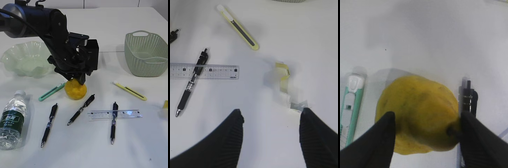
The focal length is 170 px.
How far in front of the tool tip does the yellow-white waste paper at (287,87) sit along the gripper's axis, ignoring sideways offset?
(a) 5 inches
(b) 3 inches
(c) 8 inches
(c) 8 inches
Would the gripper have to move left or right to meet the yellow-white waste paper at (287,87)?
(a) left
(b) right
(b) right
